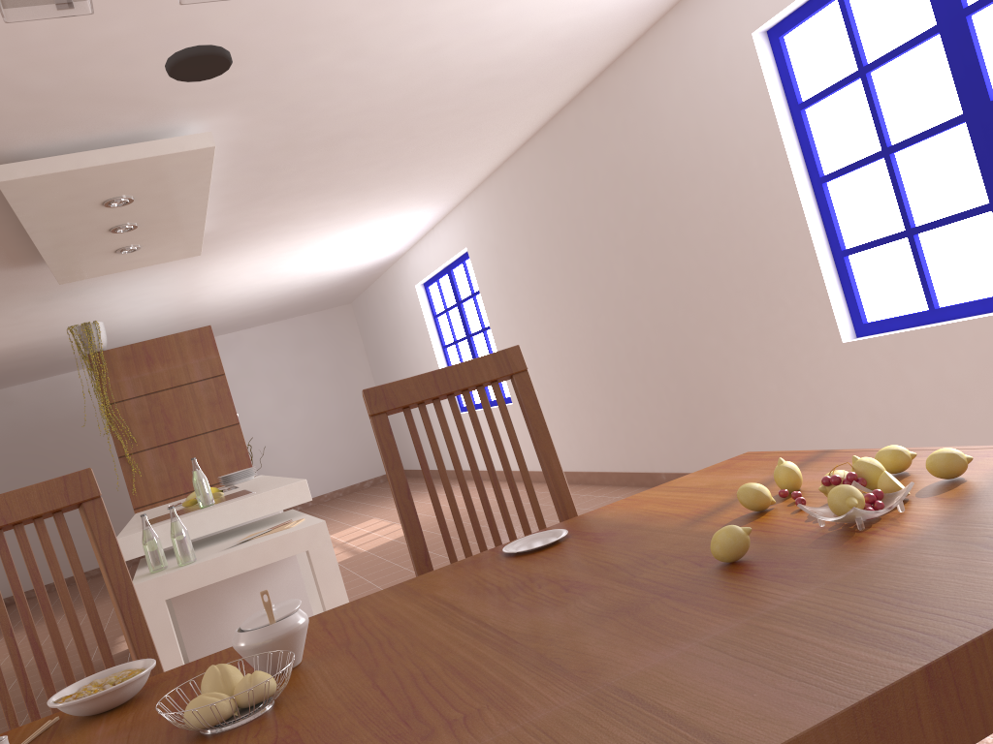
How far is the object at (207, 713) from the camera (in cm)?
92.2
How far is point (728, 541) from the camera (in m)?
0.95
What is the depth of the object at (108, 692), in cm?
114.3
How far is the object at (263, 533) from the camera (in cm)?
355.4
